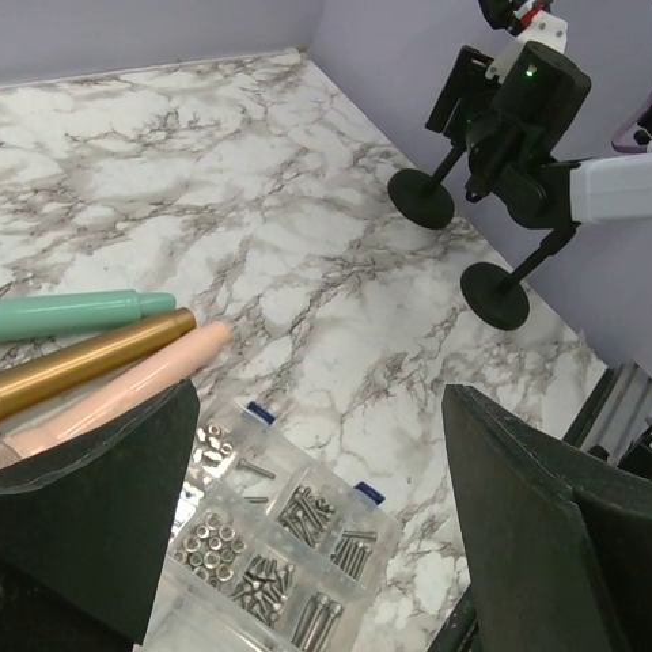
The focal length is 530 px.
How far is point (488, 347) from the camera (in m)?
0.69
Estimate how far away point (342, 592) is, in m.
0.43
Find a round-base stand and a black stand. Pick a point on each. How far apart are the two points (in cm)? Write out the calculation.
Round-base stand: at (503, 311), depth ≈ 73.0 cm
Black stand: at (419, 196), depth ≈ 78.6 cm
Difference across the image ≈ 20.4 cm
Depth difference = 78.6 − 73.0 = 5.6 cm
Total distance = √(difference across the image² + depth difference²) = √(20.4² + 5.6²) = 21.2 cm
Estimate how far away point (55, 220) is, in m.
0.51
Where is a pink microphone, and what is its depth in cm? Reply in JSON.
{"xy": [181, 359], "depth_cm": 46.4}
